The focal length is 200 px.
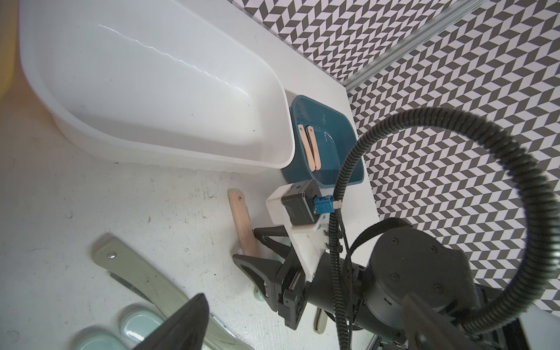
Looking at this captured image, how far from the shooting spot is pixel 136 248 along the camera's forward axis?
189 millimetres

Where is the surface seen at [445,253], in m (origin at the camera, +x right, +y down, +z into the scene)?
(0.103, 0.042, 0.137)

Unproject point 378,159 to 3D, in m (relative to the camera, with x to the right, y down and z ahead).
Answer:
(0.314, -0.104, 0.759)

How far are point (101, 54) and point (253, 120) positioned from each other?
0.621 ft

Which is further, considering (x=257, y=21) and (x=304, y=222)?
(x=257, y=21)

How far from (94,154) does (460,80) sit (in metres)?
0.825

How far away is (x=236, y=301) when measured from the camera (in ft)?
0.823

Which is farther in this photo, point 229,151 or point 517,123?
point 517,123

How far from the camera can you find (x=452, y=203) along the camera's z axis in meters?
0.617

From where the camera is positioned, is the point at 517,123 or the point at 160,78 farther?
the point at 517,123

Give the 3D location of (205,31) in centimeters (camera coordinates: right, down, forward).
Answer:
(-11.3, -18.2, 24.3)

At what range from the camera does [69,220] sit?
163 mm

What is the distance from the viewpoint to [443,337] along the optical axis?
0.211 feet

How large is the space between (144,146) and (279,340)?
0.940 feet

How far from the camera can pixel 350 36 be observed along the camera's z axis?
22.63 inches

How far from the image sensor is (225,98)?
310 millimetres

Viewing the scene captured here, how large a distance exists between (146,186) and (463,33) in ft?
2.769

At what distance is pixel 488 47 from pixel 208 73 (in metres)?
0.724

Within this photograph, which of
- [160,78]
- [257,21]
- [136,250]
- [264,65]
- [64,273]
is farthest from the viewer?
[257,21]

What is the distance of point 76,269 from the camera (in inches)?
6.27

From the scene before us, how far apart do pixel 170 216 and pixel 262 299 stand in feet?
0.515

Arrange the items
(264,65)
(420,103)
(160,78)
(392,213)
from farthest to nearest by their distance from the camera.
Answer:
(392,213), (420,103), (264,65), (160,78)

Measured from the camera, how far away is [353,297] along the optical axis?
0.629 ft
